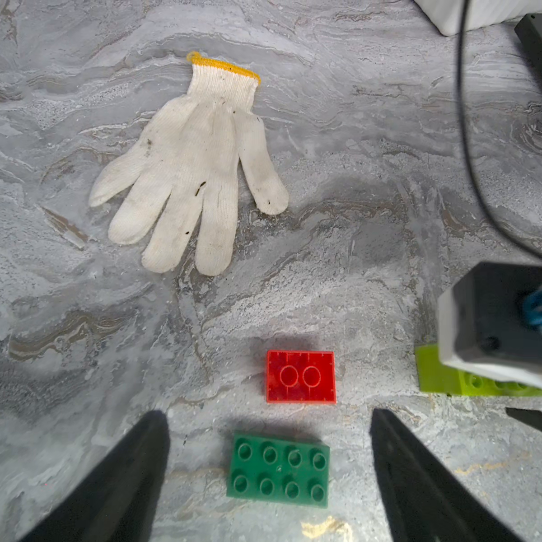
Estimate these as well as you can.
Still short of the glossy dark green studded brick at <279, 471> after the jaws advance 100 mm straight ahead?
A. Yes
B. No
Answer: B
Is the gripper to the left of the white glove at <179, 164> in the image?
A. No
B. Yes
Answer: A
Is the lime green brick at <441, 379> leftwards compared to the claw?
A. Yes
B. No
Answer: B
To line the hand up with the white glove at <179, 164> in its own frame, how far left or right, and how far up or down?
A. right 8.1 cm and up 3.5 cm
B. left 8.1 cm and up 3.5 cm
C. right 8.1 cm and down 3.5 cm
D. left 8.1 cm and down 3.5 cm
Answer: B
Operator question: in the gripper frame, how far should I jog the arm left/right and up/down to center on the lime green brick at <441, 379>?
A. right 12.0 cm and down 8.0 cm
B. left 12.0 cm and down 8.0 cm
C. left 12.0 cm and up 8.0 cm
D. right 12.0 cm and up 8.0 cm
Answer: A
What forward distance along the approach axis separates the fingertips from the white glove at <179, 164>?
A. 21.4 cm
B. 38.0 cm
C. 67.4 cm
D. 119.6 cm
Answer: A
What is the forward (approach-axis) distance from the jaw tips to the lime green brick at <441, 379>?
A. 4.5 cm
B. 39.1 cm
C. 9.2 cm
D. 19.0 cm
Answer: C
